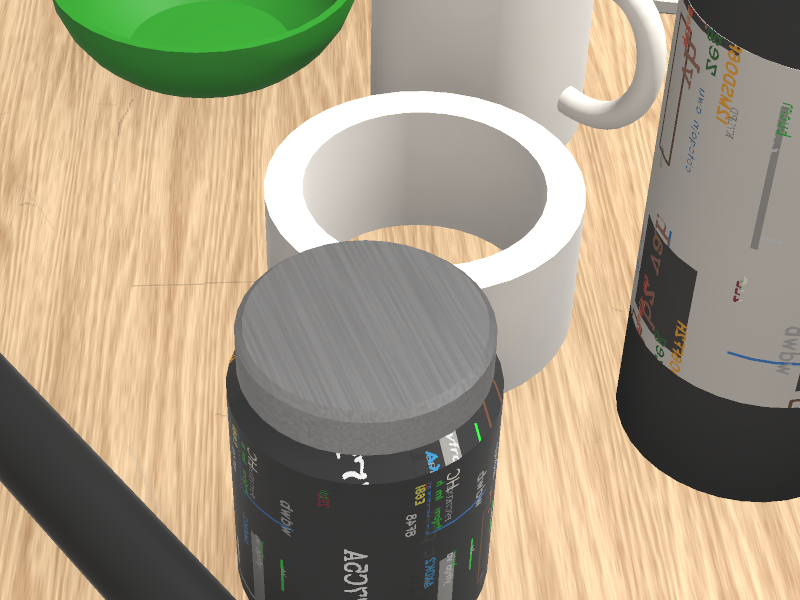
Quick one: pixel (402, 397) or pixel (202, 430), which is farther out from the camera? pixel (202, 430)
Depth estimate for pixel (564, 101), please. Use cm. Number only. 59.0
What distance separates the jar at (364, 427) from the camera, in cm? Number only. 38.1
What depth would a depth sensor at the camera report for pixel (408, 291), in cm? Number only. 41.0
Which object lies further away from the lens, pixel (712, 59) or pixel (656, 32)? pixel (656, 32)
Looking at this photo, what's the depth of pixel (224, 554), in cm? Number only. 46.9
